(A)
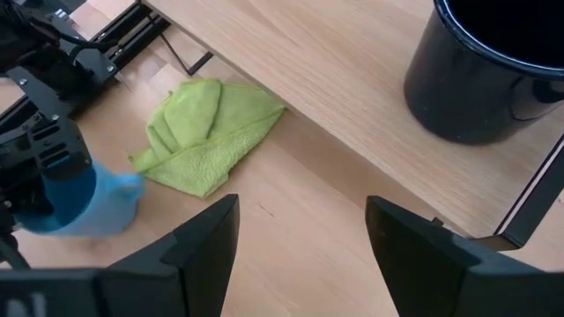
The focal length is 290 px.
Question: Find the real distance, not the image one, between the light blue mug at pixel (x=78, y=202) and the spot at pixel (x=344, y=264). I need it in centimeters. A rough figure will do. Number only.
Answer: 29

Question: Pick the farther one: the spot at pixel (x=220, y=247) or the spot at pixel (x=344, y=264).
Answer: spot at pixel (x=344, y=264)

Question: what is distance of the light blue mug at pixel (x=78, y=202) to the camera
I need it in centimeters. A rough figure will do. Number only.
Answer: 29

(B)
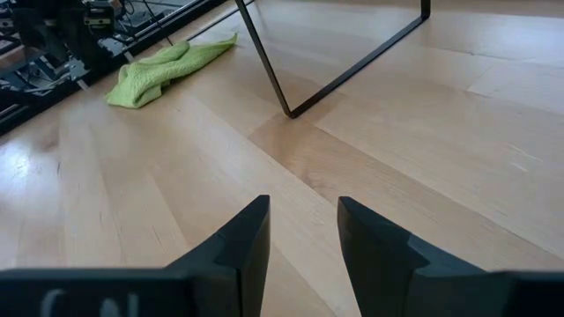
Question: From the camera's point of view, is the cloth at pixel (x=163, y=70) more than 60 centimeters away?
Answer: Nope.

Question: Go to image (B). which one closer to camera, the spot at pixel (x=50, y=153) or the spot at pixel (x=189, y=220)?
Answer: spot at pixel (x=189, y=220)

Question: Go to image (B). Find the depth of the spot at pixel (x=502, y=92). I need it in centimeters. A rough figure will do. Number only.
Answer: 21

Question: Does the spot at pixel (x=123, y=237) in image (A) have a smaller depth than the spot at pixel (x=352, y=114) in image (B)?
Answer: Nope.

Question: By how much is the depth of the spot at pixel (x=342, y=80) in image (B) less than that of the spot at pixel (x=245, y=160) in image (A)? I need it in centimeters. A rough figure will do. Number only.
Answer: 9

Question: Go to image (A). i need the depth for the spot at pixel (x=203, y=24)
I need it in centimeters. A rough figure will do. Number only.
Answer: 28

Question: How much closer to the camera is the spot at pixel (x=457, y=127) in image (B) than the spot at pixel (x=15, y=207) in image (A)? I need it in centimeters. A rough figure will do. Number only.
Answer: 5

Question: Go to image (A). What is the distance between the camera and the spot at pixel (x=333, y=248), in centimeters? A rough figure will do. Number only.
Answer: 33

